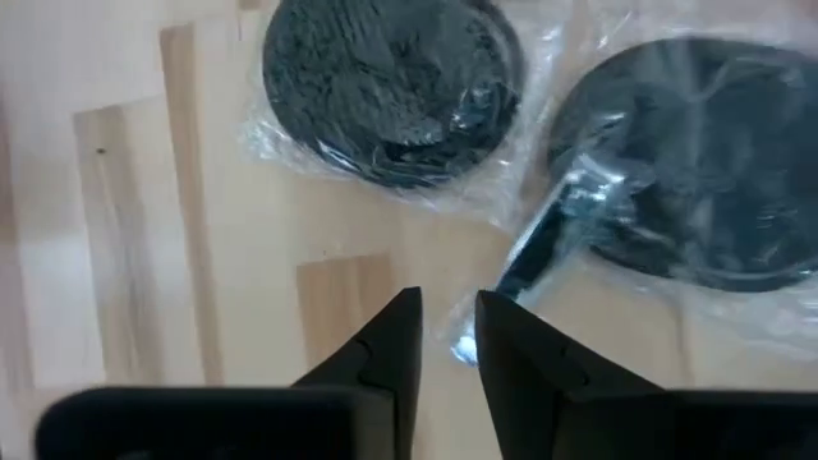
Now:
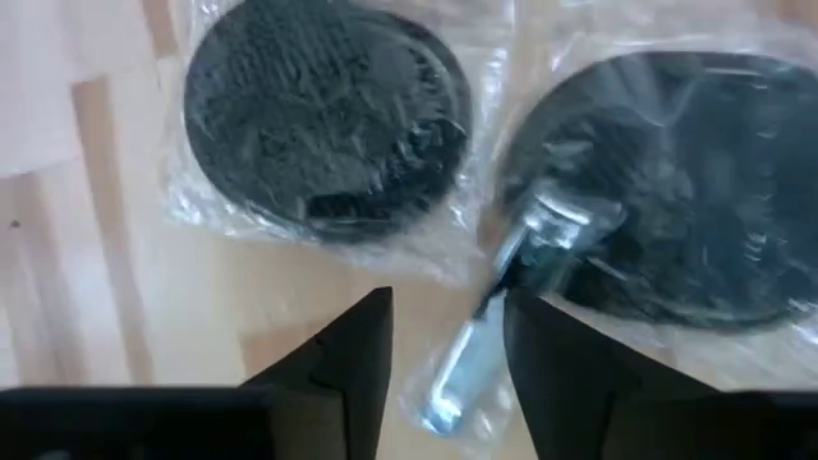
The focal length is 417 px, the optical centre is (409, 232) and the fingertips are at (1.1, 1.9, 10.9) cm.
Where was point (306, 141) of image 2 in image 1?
[373, 94]
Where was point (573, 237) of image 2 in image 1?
[606, 192]
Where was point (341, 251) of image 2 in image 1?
[399, 192]
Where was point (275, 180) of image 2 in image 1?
[342, 127]
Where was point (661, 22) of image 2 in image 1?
[703, 13]
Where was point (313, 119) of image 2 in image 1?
[381, 75]
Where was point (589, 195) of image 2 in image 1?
[623, 158]
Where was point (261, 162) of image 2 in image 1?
[330, 111]
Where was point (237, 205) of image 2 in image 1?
[304, 147]
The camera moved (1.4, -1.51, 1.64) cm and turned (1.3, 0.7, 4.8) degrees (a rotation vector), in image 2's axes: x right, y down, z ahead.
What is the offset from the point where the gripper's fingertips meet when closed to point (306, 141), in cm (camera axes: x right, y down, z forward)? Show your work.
Match in image 1: (373, 94)
Lens distortion: small
With the camera's turn undone = (373, 94) rotated by (-1.3, -0.7, -4.8) degrees = (357, 108)
Shift in x = 357 - 306 = 51 px
Pixels from centre = 357 - 409 = -52 px
Depth = (focal length * move right - pixels from centre * move ahead) / shift = (417 * 1.4 - (-52) * 1.64) / 51 = (583.8 - (-85.28)) / 51 = 669.08 / 51 = 13.1 cm
Right of the camera = (x - centre x) * depth / focal length = (306 - 409) * 13.1 / 417 = -3.2 cm
Down from the camera = (y - centre y) * depth / focal length = (141 - 232) * 13.1 / 417 = -2.9 cm
From the fingertips = (right, down, depth) - fingertips = (-3.2, -2.9, 13.1) - (1.1, 1.9, 10.9) = (-4.3, -4.8, 2.2) cm
Between the fingers? no
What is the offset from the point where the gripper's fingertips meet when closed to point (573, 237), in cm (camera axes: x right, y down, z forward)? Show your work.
Match in image 1: (606, 192)
Lens distortion: small
With the camera's turn undone = (606, 192) rotated by (-1.3, -0.7, -4.8) degrees = (596, 186)
Shift in y = 186 - 237 = -51 px
Pixels from centre = 186 - 232 = -46 px
Depth = (focal length * move down - pixels from centre * move ahead) / shift = (417 * (-1.51) - (-46) * 1.64) / (-51) = (-629.67 - (-75.44)) / (-51) = -554.23 / (-51) = 10.9 cm
Right of the camera = (x - centre x) * depth / focal length = (573 - 409) * 10.9 / 417 = 4.3 cm
Down from the camera = (y - centre y) * depth / focal length = (237 - 232) * 10.9 / 417 = 0.1 cm
From the fingertips = (right, down, depth) - fingertips = (4.3, 0.1, 10.9) - (1.1, 1.9, 10.9) = (3.2, -1.8, 0.0) cm
Between the fingers? maybe
